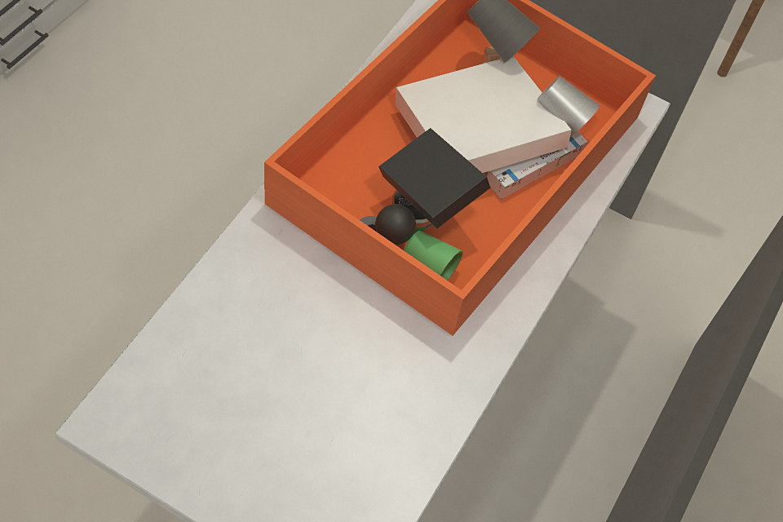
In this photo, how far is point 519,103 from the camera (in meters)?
2.014

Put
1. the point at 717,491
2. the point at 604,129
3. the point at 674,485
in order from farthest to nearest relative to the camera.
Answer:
1. the point at 717,491
2. the point at 604,129
3. the point at 674,485

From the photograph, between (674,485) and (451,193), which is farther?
(451,193)

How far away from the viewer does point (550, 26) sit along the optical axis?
209.8 centimetres

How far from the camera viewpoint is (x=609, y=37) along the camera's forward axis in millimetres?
2468

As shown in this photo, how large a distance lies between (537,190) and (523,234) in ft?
0.623

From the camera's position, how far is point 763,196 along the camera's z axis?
2953 mm

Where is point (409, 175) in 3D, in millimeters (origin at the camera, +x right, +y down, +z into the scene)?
(30, -140, 1876)

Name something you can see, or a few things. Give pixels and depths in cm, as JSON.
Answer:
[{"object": "box", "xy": [533, 167], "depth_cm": 199.9}]

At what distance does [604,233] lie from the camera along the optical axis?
2.847m

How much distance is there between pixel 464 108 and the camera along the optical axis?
200.2 cm

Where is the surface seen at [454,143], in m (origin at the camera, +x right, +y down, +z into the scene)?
(0.108, -0.199, 1.943)

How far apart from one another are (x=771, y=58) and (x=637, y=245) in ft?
2.623

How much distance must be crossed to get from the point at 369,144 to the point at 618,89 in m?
0.474

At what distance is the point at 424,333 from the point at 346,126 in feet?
1.389

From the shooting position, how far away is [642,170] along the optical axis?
272.1 centimetres

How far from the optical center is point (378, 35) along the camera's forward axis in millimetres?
3130

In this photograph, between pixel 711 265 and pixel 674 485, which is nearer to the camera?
pixel 674 485
